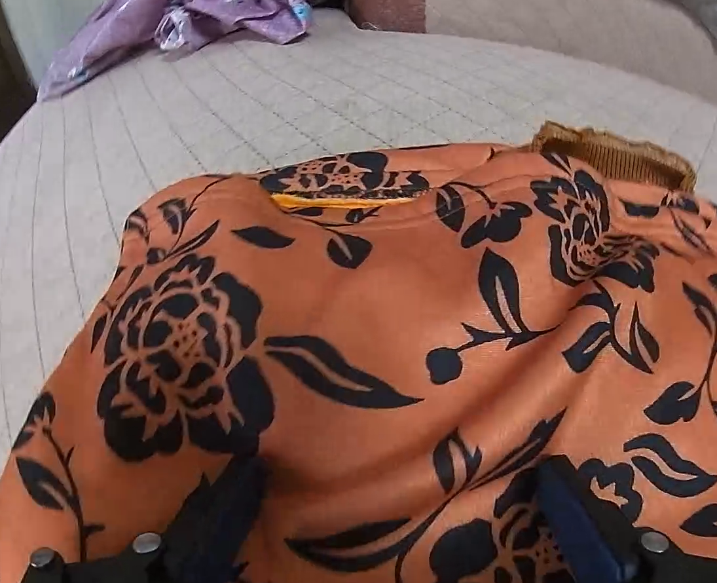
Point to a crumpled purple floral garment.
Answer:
(202, 7)

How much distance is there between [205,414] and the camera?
110 millimetres

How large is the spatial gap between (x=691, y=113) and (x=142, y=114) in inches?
22.98

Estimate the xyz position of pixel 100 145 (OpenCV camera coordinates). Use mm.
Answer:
(-235, -141, 293)

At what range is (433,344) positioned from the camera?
0.381ft

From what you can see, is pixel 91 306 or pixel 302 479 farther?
pixel 91 306

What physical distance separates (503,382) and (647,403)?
0.052 m

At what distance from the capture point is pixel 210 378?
0.379ft

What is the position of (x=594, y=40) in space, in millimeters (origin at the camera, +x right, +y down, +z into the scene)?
(286, -341, 379)

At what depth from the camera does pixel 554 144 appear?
7.39 inches

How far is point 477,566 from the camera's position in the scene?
3.23 inches

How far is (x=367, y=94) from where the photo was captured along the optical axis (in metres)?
0.290

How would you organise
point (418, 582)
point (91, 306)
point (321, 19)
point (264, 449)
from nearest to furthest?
point (418, 582) < point (264, 449) < point (91, 306) < point (321, 19)

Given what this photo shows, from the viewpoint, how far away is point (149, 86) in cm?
35.1

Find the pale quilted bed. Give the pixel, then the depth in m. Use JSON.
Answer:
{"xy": [267, 97], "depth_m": 0.297}

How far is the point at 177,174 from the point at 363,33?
0.309m

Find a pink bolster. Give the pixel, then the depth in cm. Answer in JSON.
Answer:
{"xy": [530, 19], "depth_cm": 38.5}

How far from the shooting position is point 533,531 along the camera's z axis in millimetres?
86

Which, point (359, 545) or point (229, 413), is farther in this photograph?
point (229, 413)

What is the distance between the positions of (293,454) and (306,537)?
0.023 m
